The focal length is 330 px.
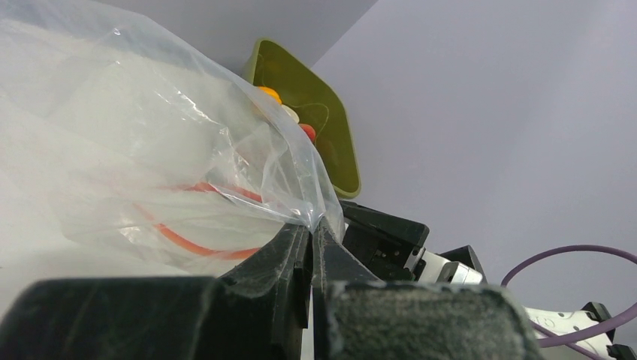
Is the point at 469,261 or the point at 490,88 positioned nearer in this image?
the point at 469,261

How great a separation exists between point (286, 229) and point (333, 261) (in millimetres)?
34

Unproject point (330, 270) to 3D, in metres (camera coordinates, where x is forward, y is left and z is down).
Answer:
(0.084, -0.002, 0.022)

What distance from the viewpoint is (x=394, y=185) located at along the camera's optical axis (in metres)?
0.826

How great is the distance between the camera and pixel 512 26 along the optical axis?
676 mm

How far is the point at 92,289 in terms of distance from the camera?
3.4 centimetres

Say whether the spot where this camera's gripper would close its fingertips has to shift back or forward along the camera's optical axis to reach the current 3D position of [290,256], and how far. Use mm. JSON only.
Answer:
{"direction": "back", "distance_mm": 55}

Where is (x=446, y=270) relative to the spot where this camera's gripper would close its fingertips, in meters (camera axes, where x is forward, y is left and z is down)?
(0.181, -0.130, 0.071)

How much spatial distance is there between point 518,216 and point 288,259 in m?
0.718

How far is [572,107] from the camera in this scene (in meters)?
0.620

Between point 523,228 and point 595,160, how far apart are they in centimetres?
17.8

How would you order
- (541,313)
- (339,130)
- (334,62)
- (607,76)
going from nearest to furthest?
(541,313) → (607,76) → (339,130) → (334,62)

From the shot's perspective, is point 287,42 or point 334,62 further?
point 334,62

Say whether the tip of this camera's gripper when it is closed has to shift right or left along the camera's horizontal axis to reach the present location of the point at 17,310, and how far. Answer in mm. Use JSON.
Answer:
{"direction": "left", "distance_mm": 25}

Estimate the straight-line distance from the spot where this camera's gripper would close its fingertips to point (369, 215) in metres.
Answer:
0.200

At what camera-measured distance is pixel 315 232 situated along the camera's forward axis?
0.121 meters

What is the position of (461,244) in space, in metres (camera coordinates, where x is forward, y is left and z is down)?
(0.738, -0.315, 0.139)

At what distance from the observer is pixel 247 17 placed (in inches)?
28.77

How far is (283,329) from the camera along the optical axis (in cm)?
6.8

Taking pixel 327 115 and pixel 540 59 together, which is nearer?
pixel 540 59

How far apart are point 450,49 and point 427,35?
68mm

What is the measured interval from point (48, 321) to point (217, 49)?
0.839 m

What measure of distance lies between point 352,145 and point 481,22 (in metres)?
0.388

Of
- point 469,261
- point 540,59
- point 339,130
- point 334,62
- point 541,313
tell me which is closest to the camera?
point 469,261

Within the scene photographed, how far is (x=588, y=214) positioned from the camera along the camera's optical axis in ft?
2.003

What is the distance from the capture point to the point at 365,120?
2.842 feet

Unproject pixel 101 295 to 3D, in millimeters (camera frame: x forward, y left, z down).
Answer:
(33, 23, 12)
